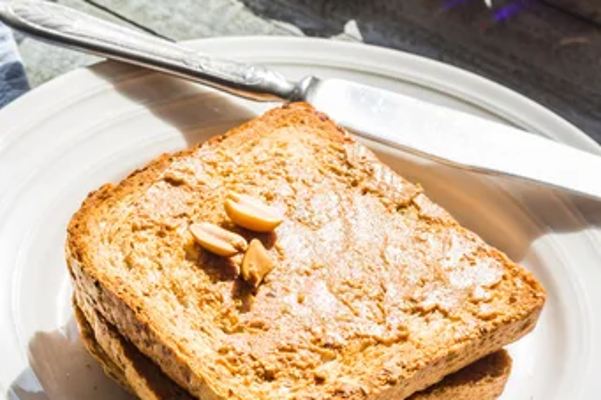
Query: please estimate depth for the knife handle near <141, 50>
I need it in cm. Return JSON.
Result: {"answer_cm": 55.0}
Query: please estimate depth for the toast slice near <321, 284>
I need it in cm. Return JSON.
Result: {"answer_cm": 48.3}
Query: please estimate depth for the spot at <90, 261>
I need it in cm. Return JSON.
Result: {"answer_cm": 48.5}
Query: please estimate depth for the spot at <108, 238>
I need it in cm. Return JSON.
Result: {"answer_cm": 49.7}
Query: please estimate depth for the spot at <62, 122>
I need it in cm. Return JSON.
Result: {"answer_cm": 53.9}
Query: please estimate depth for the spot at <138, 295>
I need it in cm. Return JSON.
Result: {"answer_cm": 48.0}
